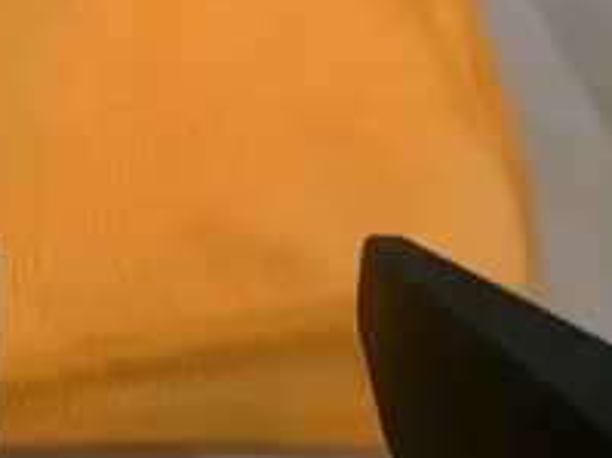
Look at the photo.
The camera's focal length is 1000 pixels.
What depth would a depth sensor at the camera report for pixel <182, 376>?
1. 370 mm
2. 175 mm
Answer: 2
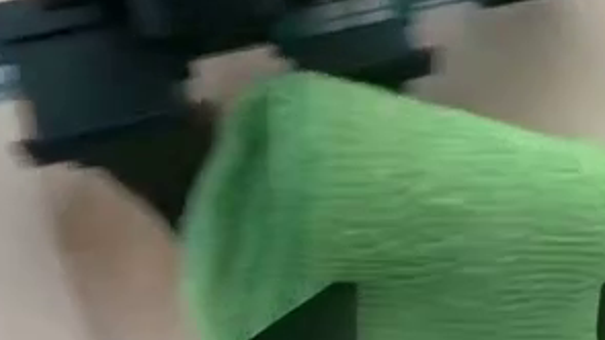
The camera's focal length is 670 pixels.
What depth would a depth sensor at the camera report for pixel <228, 3>?
1. 373 mm
2. 201 mm
3. 109 mm
4. 59 mm
Answer: 3
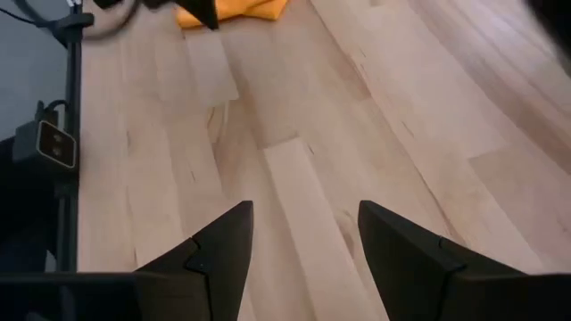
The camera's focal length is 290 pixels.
What depth would a depth sensor at the camera report for pixel <138, 173>?
1. 80 mm
2. 306 mm
3. 156 mm
4. 601 mm
Answer: 2
